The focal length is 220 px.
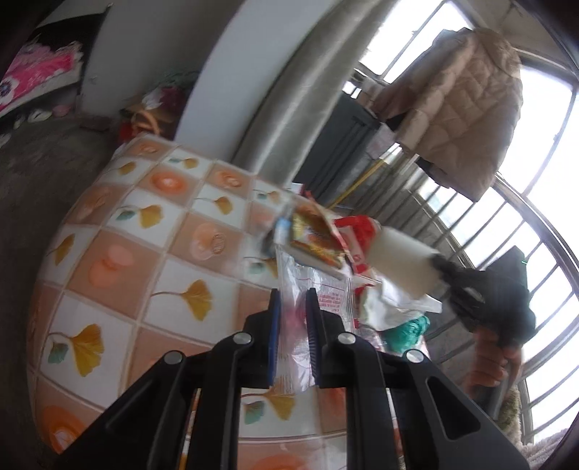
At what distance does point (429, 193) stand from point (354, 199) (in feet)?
2.129

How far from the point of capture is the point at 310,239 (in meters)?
0.350

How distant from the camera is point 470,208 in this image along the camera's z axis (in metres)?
0.875

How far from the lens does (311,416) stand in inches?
7.23

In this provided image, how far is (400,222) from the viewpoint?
53.89 inches

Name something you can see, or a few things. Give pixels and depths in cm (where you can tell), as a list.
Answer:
- round table (119, 253): 19.4 cm
- clear plastic bag (329, 292)
- yellow wrapper (315, 235): 36.6 cm
- beige jacket (460, 109)
- cup (400, 262)

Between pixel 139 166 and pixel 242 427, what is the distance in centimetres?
40.1

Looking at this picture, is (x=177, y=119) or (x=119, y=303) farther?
(x=177, y=119)

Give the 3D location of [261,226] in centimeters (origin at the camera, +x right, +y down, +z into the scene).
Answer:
(-4.7, -2.7, 37.3)

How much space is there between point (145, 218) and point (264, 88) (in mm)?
702

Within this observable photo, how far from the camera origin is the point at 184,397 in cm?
5.0

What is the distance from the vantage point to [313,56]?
22.37 inches

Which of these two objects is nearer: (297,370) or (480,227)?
(297,370)

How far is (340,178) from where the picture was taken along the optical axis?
1.033 meters

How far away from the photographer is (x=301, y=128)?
798 millimetres

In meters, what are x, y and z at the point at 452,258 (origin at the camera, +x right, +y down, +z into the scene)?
(0.848, 0.081, 0.927)

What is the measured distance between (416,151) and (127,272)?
40.70 inches

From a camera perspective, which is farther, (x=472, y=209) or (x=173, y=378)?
(x=472, y=209)
